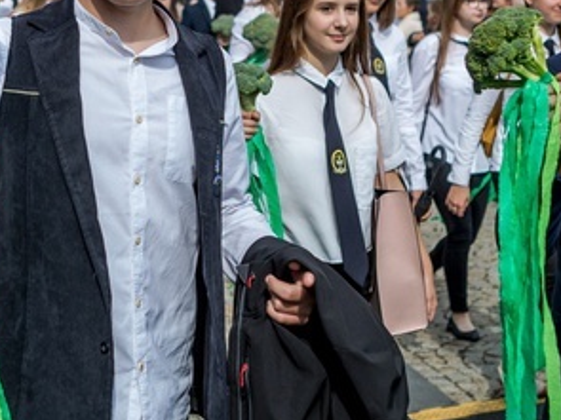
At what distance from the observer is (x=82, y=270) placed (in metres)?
2.48

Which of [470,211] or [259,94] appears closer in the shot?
[259,94]

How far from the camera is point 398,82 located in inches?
213

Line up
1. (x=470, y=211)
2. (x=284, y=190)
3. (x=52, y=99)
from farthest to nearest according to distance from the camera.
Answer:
(x=470, y=211), (x=284, y=190), (x=52, y=99)

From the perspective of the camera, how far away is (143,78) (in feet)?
8.57

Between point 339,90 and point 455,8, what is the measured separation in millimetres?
2707

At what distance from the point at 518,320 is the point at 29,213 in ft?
4.40

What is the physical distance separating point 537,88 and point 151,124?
1.02 metres

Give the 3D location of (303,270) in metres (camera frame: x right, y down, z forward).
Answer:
(0.05, 0.13, 2.65)

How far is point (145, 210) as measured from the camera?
2.56 meters

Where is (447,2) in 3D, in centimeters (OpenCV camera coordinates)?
(100, -125, 710)

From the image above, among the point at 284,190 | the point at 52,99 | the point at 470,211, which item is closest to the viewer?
the point at 52,99

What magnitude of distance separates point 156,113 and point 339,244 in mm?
1906

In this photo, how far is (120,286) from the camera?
2.54 m

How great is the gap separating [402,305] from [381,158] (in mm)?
573

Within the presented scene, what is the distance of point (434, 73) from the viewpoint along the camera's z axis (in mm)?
7138

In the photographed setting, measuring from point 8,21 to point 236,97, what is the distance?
62 cm

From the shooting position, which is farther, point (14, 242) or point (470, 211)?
point (470, 211)

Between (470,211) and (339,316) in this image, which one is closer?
(339,316)

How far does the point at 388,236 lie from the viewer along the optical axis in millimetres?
4515

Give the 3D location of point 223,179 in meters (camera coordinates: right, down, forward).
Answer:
(-0.14, -0.07, 2.85)

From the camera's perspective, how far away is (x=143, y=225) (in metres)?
2.55

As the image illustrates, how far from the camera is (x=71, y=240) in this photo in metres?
2.47
